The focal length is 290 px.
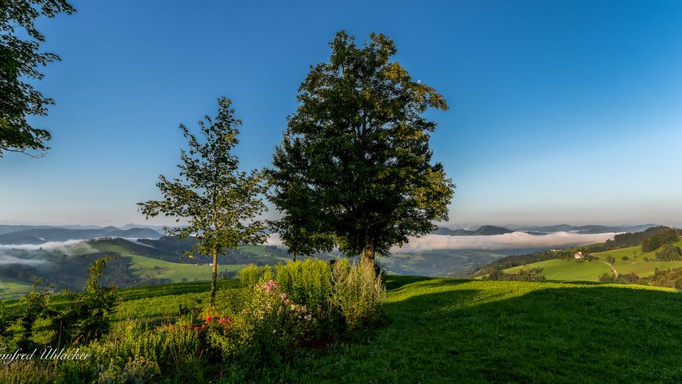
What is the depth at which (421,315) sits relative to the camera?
1148 cm

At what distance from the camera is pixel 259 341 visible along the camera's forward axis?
6.33m

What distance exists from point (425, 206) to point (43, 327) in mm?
16213

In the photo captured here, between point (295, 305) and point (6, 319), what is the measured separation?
7.05 m

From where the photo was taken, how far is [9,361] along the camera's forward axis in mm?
5501

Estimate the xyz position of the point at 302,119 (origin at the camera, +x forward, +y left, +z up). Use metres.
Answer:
(20.39, 2.77, 5.22)

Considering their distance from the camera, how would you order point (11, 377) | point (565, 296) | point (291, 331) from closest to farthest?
point (11, 377) < point (291, 331) < point (565, 296)

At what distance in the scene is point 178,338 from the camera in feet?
21.3

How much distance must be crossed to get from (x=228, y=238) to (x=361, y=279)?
5.83 m

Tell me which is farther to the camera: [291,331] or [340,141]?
[340,141]

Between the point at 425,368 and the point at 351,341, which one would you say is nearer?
the point at 425,368

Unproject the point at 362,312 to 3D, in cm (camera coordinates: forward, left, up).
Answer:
(910, -65, -380)

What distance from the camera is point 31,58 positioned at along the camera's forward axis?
13.2 meters

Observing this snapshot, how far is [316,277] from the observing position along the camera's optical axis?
9.49m

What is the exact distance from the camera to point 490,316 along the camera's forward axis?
10.7 metres

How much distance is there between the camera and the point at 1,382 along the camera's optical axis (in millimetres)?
4527

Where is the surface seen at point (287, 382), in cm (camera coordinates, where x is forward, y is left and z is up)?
(542, 103, -362)

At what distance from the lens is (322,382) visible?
5.36 m

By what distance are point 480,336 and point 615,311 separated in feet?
20.9

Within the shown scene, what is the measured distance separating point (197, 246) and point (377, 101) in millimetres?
13024

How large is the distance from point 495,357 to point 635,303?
10.0 meters

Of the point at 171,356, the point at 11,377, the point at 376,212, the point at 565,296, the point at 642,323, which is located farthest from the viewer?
the point at 376,212
